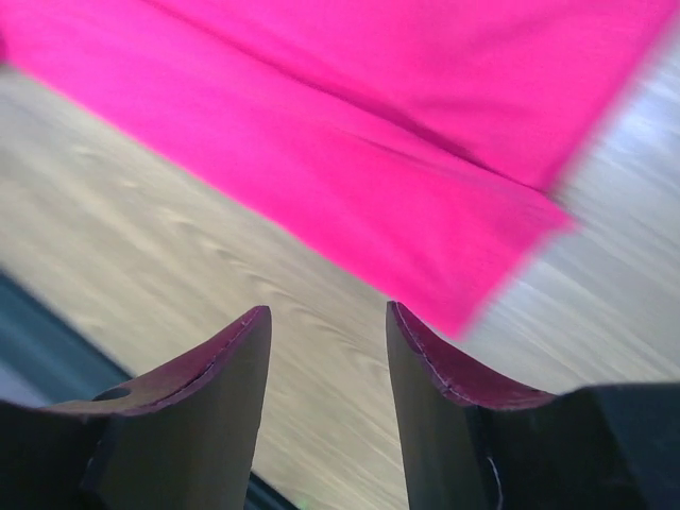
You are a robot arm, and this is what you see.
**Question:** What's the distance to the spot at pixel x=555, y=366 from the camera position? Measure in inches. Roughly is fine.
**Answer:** It's 10 inches away.

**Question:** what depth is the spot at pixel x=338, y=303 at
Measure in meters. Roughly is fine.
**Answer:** Roughly 0.29 meters.

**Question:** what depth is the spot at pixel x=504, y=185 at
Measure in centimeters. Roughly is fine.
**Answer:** It's 22 centimeters away.

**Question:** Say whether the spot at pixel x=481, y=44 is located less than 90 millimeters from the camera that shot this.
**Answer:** No

